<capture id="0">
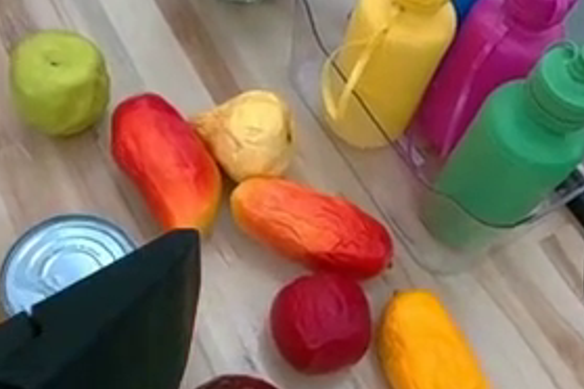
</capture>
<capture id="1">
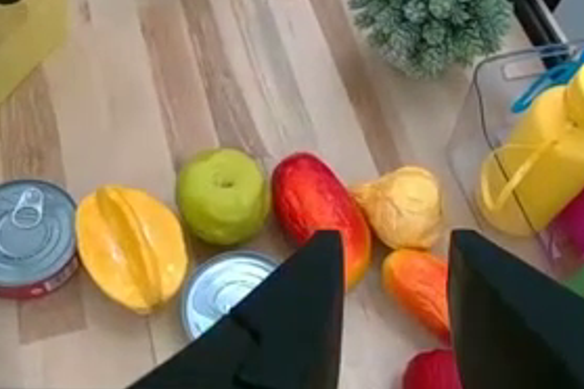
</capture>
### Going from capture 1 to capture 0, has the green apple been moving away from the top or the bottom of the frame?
The bottom.

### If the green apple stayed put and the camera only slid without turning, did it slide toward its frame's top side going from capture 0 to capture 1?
Yes.

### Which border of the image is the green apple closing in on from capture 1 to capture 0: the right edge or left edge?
Left edge.

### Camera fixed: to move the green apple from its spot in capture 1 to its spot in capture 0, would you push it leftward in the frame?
Yes.

